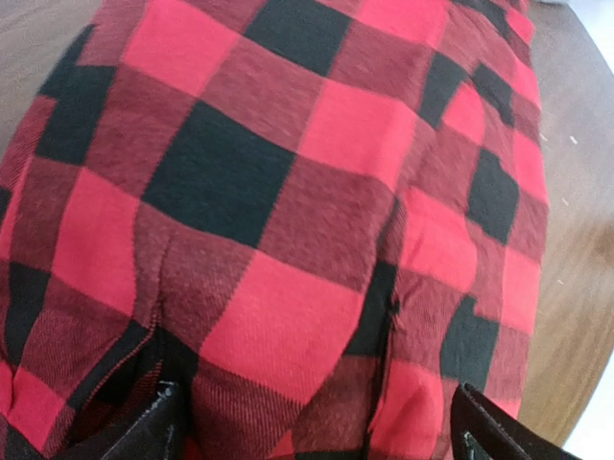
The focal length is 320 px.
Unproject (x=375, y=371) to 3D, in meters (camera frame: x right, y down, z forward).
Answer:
(0.022, 0.049, 0.112)

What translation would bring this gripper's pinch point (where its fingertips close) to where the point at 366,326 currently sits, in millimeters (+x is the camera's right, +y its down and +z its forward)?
(18, -22, 19)

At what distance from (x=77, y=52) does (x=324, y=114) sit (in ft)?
0.356

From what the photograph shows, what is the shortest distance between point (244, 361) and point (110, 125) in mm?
93

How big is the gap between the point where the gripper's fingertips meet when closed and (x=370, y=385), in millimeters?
26

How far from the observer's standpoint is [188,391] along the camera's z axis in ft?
0.293

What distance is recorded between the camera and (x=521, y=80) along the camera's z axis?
0.583 ft

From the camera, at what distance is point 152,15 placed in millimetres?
101

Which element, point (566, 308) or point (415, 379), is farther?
point (566, 308)

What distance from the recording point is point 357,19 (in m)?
0.131

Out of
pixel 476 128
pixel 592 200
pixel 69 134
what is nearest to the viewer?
pixel 69 134

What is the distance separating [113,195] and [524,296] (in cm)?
19.5

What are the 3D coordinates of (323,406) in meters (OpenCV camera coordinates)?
(0.003, 0.059, 0.103)

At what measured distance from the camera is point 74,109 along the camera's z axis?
9.0 cm

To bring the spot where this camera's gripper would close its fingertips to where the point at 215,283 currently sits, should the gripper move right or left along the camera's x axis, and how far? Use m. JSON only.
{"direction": "left", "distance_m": 0.031}

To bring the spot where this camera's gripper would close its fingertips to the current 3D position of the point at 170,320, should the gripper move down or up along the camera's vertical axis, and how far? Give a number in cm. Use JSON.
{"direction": "up", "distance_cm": 2.8}

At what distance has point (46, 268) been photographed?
8.1 centimetres

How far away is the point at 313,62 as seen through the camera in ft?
0.395

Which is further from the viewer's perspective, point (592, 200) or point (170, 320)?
point (592, 200)

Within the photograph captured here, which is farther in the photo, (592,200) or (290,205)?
(592,200)

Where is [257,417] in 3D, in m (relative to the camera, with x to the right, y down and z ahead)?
(-0.018, 0.056, 0.090)

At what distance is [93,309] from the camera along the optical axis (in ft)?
0.278

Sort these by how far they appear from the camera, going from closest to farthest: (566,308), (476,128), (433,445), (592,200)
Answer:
(433,445), (476,128), (566,308), (592,200)

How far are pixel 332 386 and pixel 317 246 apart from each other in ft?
0.162

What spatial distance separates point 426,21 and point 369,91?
0.253 ft

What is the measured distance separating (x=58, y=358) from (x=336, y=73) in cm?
14.9

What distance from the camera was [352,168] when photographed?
0.116m
